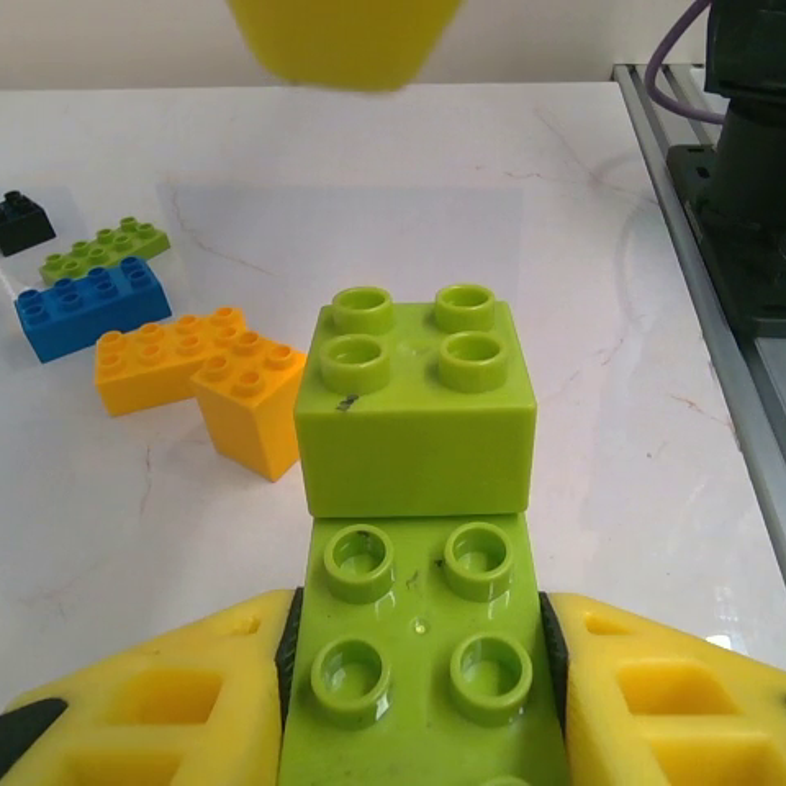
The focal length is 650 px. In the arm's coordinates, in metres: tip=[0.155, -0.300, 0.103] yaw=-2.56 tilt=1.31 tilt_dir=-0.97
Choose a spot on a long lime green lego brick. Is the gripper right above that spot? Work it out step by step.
Long lime green lego brick: at (133, 238)
Going straight down, the gripper lands at: (427, 631)
Offset right in the image ≈ -0.173 m
Offset up in the image ≈ 0.288 m
Image right, in the arm's axes = (cos(yaw), sin(yaw)) = (cos(-2.56), sin(-2.56)) = (-0.836, -0.549)
Image up, in the arm's axes = (-sin(yaw), cos(yaw)) = (0.549, -0.836)
Move = offset right * image right + offset up * image up = -0.173 * (-0.836, -0.549) + 0.288 * (0.549, -0.836) = (0.303, -0.146) m
New position = tip + move = (0.155, -0.300) + (0.303, -0.146) = (0.458, -0.446) m
Length of the move = sqrt(0.303^2 + (-0.146)^2) = 0.336 m
Lined up (within 0.02 m)? 0.336 >= 0.02, so no
